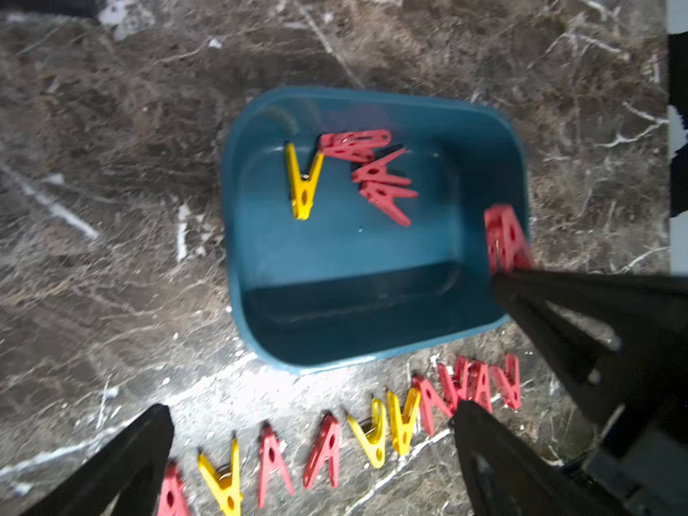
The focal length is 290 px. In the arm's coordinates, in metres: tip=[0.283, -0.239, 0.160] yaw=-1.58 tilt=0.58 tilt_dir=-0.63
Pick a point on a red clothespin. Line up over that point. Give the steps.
Red clothespin: at (271, 454)
Where the gripper would land: (261, 343)
Offset right in the picture: about 0.020 m
Offset up in the picture: about -0.104 m
Picture right, in the arm's axes = (cos(yaw), sin(yaw)) = (cos(-1.58), sin(-1.58)) = (-0.009, -1.000)
Picture up, in the arm's axes = (-sin(yaw), cos(yaw)) = (1.000, -0.009)
Move = offset right * picture right + offset up * picture up = 0.020 * (-0.009, -1.000) + (-0.104) * (1.000, -0.009) = (-0.104, -0.019) m
New position = tip + move = (0.283, -0.239) + (-0.104, -0.019) = (0.179, -0.258) m
Distance to move = sqrt((-0.104)^2 + (-0.019)^2) = 0.106 m
Lined up before the move (within 0.02 m)? 0.106 >= 0.02, so no
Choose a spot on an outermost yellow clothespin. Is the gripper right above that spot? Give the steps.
Outermost yellow clothespin: at (372, 441)
Where the gripper would land: (261, 343)
Offset right in the picture: about 0.111 m
Offset up in the picture: about -0.112 m
Picture right, in the arm's axes = (cos(yaw), sin(yaw)) = (cos(-1.58), sin(-1.58)) = (-0.009, -1.000)
Picture up, in the arm's axes = (-sin(yaw), cos(yaw)) = (1.000, -0.009)
Move = offset right * picture right + offset up * picture up = 0.111 * (-0.009, -1.000) + (-0.112) * (1.000, -0.009) = (-0.113, -0.110) m
New position = tip + move = (0.283, -0.239) + (-0.113, -0.110) = (0.170, -0.349) m
Distance to move = sqrt((-0.113)^2 + (-0.110)^2) = 0.158 m
Lined up (within 0.02 m)? 0.158 >= 0.02, so no
